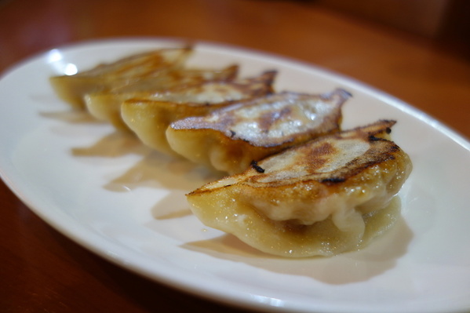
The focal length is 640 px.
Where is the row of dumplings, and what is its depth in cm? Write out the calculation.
Location: (255, 147)
Edges: (51, 78), (396, 216)
Apparent span = √((396 - 51)² + (216 - 78)²) = 372 px
Actual span ≈ 14.6 cm
Depth = focal length · actual span / apparent span = 640 · 14.6 / 372 = 25.1 cm
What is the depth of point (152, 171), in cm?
27.1
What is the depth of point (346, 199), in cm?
21.3
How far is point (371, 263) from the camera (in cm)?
21.6
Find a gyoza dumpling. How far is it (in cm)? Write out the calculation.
Location: (311, 194)
Edges: (202, 221), (409, 169)
Apparent span = √((409 - 202)² + (221 - 169)²) = 213 px
Actual span ≈ 7.5 cm
Depth = focal length · actual span / apparent span = 640 · 7.5 / 213 = 22.5 cm
